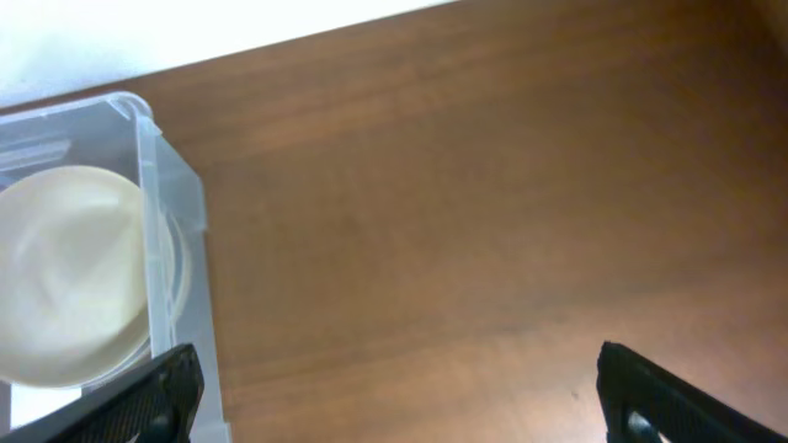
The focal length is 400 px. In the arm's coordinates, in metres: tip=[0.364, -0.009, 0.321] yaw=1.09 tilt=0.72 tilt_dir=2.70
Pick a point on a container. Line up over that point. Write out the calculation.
Container: at (96, 131)
Spot straight below the gripper: (399, 345)
Offset right in the picture ≈ -0.277 m
Offset up in the picture ≈ 0.186 m
Picture right, in the arm's axes = (cos(yaw), sin(yaw)) = (cos(1.09), sin(1.09)) = (0.462, 0.887)
Picture up, in the arm's axes = (-sin(yaw), cos(yaw)) = (-0.887, 0.462)
Move = offset right * picture right + offset up * picture up = -0.277 * (0.462, 0.887) + 0.186 * (-0.887, 0.462) = (-0.293, -0.160) m
Goal = tip + move = (0.364, -0.009) + (-0.293, -0.160) = (0.071, -0.169) m
Length of the move = sqrt((-0.293)^2 + (-0.160)^2) = 0.334 m
Lined up already (within 0.02 m)? 0.334 >= 0.02, so no
